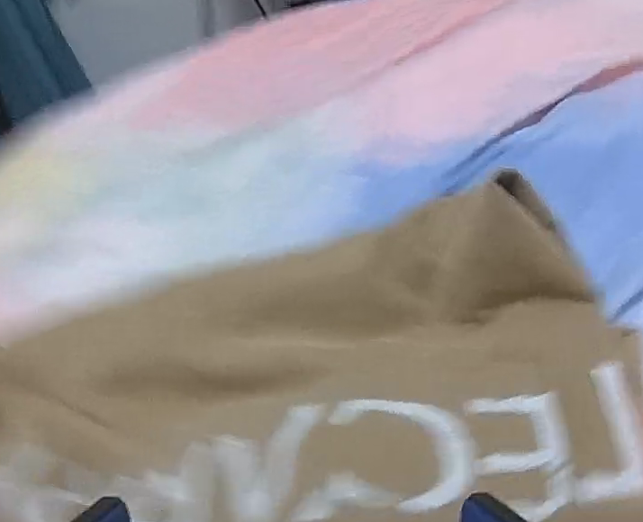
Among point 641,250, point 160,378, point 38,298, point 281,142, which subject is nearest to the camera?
point 160,378

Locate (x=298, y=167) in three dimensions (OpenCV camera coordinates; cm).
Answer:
(-1.5, -6.1, 43.2)

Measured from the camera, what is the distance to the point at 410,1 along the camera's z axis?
603 mm

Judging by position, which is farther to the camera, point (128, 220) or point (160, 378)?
point (128, 220)

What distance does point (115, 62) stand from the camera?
1775mm

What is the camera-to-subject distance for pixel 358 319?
249mm

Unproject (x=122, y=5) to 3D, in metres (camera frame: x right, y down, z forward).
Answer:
(-0.531, -0.711, 1.684)

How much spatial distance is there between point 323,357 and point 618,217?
172 millimetres

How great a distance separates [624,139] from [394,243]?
19.1cm

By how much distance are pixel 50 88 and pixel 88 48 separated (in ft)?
0.528

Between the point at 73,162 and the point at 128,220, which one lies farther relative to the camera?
the point at 73,162

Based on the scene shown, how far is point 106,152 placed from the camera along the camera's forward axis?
553 millimetres

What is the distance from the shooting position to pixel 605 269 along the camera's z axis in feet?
0.926

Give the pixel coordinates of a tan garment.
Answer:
(284, 367)

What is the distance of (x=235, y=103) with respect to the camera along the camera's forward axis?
53.8cm

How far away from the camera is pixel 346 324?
0.821 feet

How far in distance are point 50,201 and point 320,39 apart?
27.5 cm

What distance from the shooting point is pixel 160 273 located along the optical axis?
1.284 feet
